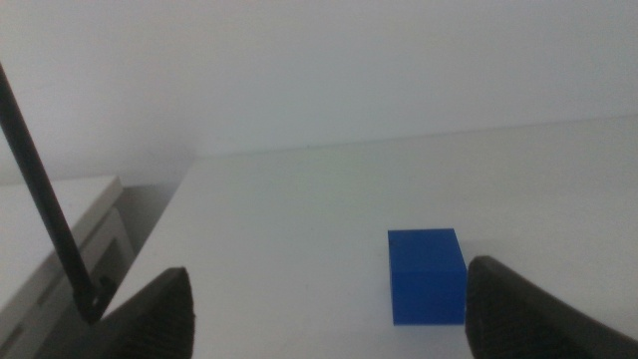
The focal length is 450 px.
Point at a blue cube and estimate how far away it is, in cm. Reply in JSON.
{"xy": [427, 276], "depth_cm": 30.6}
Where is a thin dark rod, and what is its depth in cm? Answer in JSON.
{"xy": [45, 199], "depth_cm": 42.5}
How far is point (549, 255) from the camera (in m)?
0.39
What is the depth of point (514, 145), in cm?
58.3
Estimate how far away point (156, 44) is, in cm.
58.9
